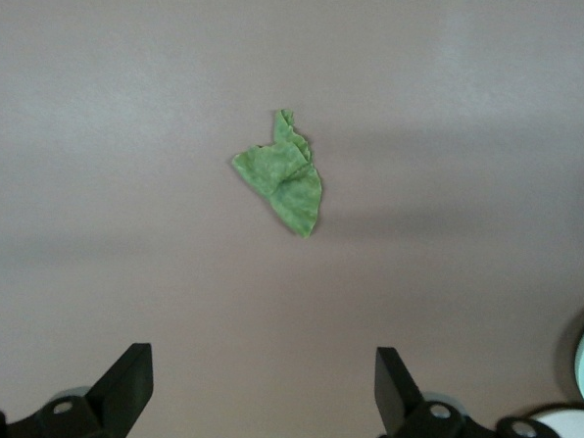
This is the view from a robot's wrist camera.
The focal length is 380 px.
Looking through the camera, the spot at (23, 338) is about 0.467 meters away.
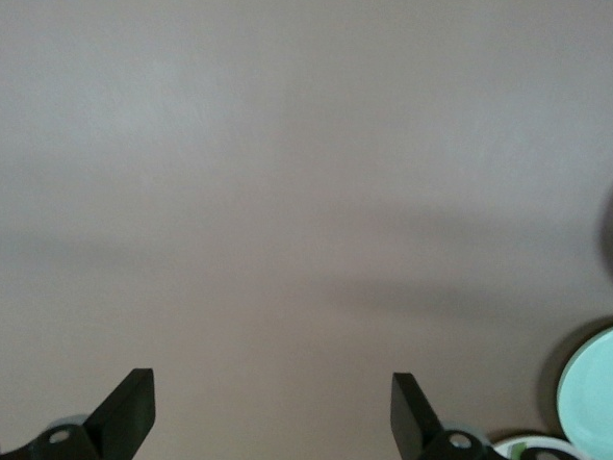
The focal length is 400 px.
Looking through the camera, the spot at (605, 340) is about 0.492 meters away.
